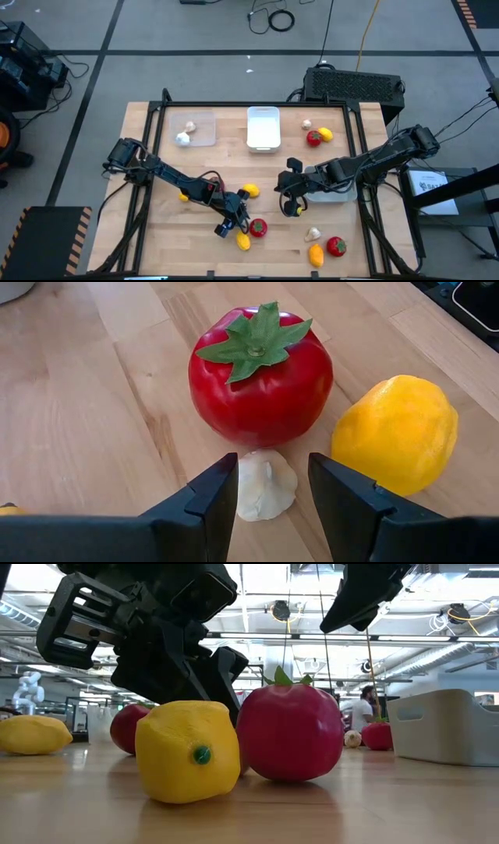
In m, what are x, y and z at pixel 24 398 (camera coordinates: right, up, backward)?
(-0.152, 0.017, -0.167)

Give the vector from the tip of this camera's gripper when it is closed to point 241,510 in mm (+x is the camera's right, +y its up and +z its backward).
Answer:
(-15, -23, -12)

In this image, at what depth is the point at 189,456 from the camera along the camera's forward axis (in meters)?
0.148

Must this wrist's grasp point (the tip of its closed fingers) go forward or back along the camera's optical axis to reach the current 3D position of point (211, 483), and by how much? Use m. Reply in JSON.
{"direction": "back", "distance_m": 0.034}

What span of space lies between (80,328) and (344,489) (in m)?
0.218

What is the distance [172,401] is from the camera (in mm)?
163

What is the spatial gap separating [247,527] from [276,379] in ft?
0.262

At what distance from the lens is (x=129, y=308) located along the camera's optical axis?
0.199 metres

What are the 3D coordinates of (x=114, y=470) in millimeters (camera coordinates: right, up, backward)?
(-80, -27, -146)

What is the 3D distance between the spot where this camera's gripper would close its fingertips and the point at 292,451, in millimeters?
41

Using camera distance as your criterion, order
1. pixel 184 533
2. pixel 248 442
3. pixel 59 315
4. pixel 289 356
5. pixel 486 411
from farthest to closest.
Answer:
1. pixel 59 315
2. pixel 486 411
3. pixel 248 442
4. pixel 289 356
5. pixel 184 533

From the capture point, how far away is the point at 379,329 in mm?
185

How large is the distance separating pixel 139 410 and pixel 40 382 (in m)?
0.078

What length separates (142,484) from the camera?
5.59 inches

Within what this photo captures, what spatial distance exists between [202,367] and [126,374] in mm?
95

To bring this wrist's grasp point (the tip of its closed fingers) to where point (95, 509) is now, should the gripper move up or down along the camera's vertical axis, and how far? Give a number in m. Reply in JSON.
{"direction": "down", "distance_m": 0.028}

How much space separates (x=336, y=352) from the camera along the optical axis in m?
0.177

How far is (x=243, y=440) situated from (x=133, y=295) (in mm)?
170

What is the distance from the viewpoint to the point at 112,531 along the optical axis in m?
0.035

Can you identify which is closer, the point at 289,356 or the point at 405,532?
the point at 405,532

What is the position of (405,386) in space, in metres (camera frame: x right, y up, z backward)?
(0.070, 0.017, -0.114)

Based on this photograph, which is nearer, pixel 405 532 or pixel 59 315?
pixel 405 532

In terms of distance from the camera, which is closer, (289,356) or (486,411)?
(289,356)

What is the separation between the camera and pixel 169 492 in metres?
0.140

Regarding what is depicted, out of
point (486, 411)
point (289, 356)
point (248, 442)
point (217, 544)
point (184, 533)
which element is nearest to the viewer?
point (184, 533)

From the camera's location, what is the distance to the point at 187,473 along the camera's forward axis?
0.144m

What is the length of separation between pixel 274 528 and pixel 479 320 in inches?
7.85
